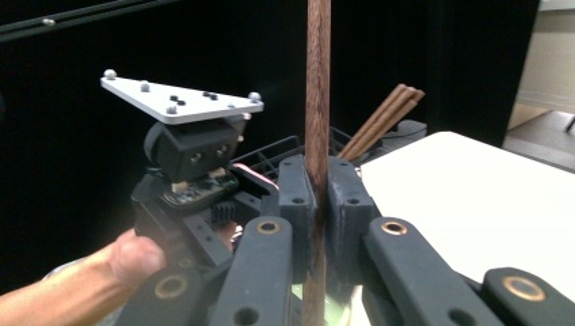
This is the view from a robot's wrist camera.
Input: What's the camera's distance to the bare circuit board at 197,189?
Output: I'd say 7.2 inches.
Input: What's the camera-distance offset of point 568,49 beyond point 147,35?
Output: Depth difference is 10.6 inches.
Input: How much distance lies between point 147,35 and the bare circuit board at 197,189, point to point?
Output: Approximately 38.6 inches.
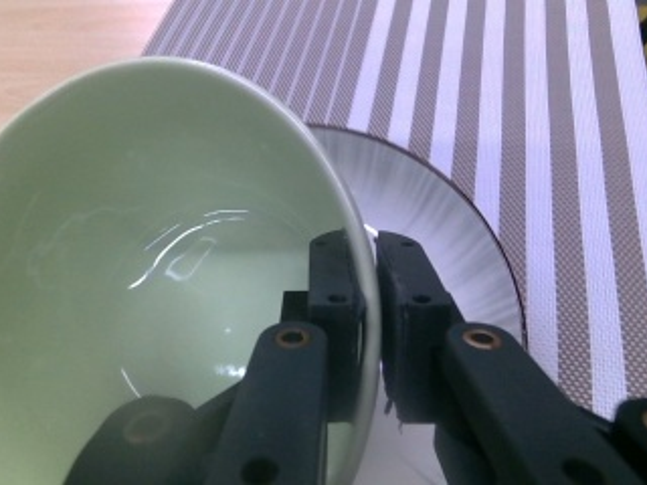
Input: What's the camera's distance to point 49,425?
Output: I'd say 5.5 inches.
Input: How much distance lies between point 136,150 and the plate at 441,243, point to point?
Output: Approximately 4.6 inches.
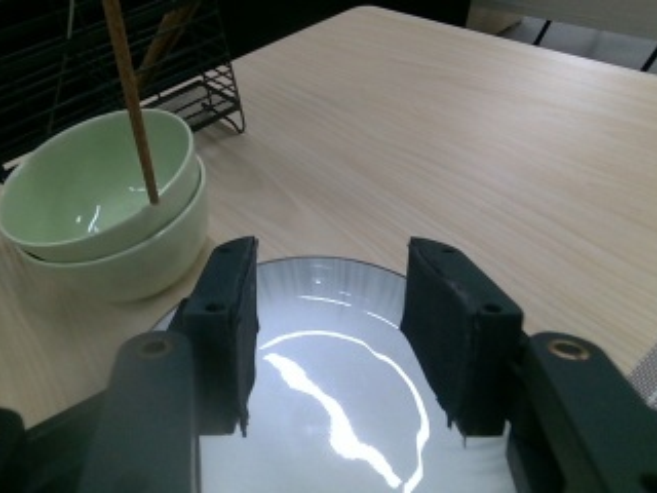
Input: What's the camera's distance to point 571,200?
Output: I'd say 12.6 inches.
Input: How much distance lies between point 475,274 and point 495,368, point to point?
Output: Approximately 0.7 inches.
